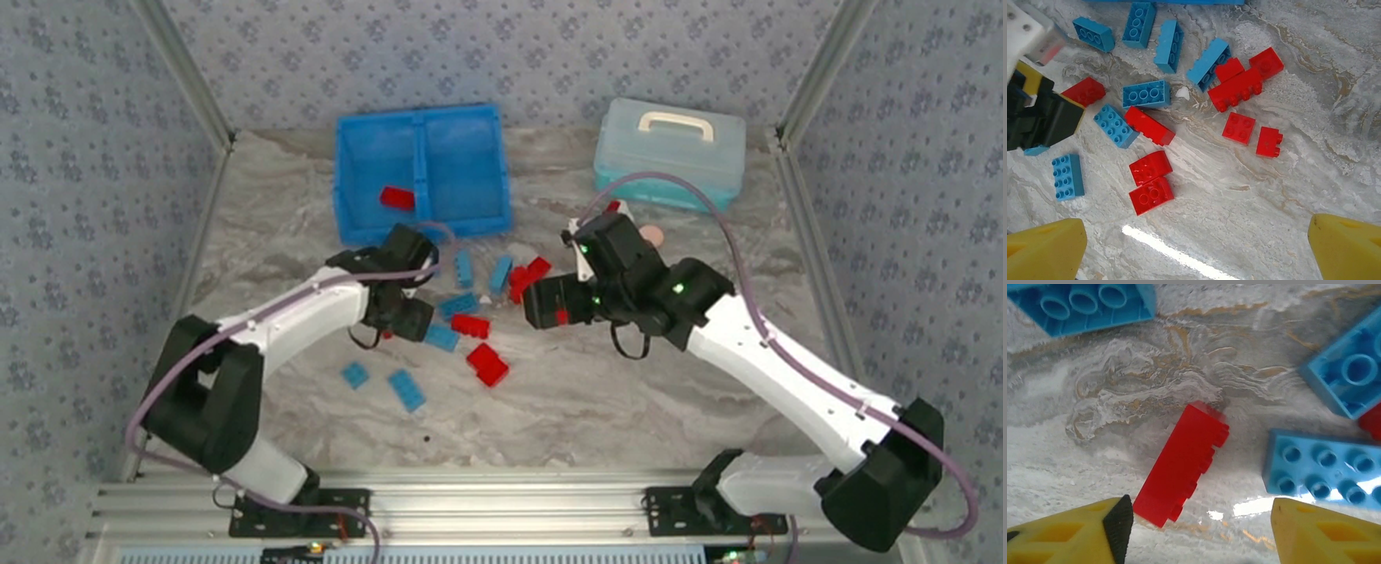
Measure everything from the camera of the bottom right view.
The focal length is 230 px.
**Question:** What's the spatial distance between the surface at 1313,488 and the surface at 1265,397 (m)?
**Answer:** The distance is about 0.053 m.

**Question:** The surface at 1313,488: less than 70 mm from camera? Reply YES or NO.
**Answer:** NO

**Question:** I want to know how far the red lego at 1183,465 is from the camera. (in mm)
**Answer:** Somewhere near 109 mm.

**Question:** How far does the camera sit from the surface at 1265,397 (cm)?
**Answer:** Somewhere near 12.9 cm.

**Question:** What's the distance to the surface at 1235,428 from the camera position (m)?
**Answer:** I'd say 0.134 m.

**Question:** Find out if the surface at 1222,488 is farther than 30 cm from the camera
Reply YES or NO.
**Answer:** NO

